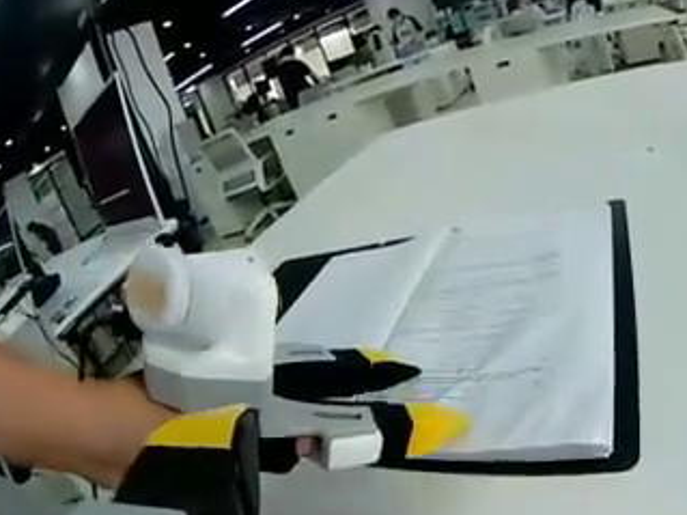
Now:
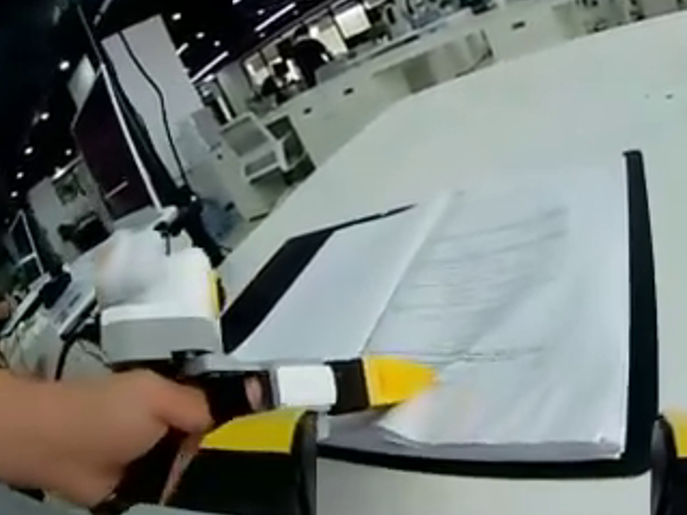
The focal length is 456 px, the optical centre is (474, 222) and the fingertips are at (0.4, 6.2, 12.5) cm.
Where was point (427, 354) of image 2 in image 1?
[434, 372]
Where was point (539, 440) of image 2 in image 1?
[540, 445]
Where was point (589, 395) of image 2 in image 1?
[582, 406]
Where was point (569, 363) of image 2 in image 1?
[565, 381]
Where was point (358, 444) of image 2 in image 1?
[382, 451]
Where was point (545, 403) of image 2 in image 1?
[546, 413]
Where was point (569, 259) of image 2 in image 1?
[564, 296]
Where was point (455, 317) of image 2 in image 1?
[458, 340]
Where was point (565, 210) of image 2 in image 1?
[558, 252]
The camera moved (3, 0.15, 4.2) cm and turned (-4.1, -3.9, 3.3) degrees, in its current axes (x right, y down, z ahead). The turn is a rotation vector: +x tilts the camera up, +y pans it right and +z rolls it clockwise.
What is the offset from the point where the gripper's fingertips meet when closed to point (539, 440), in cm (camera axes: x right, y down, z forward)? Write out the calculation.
Match in image 1: (540, 445)
Lens distortion: too large to triangulate
Depth ≈ 19.1 cm
Right of the camera ≈ 3.0 cm
Down from the camera ≈ 10.0 cm
From the fingertips = (right, down, depth) − fingertips = (3.0, 10.0, 19.1) − (0.4, 6.2, 12.5) = (2.6, 3.8, 6.6) cm
Between the fingers? no
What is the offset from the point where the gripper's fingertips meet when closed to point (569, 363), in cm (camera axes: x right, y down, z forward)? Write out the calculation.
Match in image 1: (565, 381)
Lens distortion: too large to triangulate
Depth ≈ 22.4 cm
Right of the camera ≈ 4.9 cm
Down from the camera ≈ 7.2 cm
From the fingertips = (right, down, depth) − fingertips = (4.9, 7.2, 22.4) − (0.4, 6.2, 12.5) = (4.5, 1.0, 9.9) cm
Between the fingers? no
